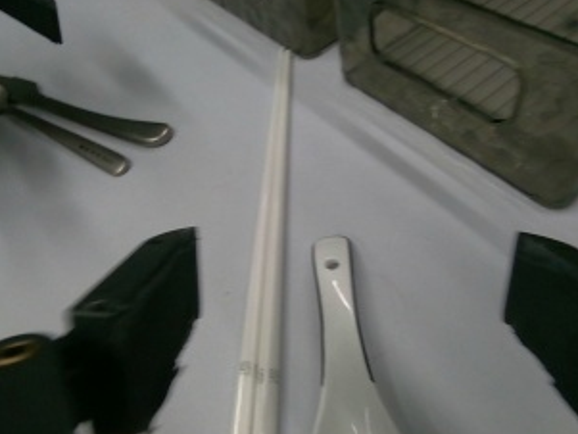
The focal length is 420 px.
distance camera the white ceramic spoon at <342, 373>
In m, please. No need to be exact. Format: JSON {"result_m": 0.15}
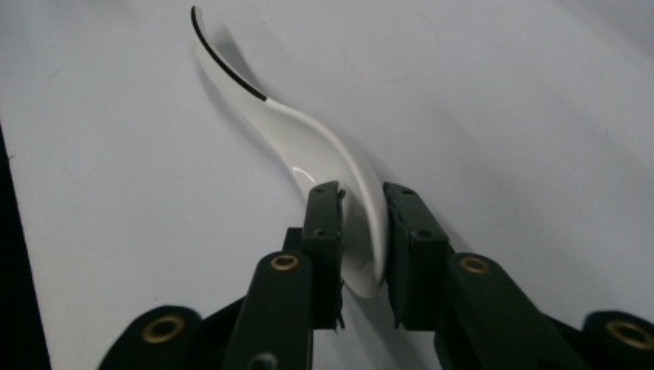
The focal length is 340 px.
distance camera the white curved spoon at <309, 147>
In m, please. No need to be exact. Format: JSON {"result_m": 0.10}
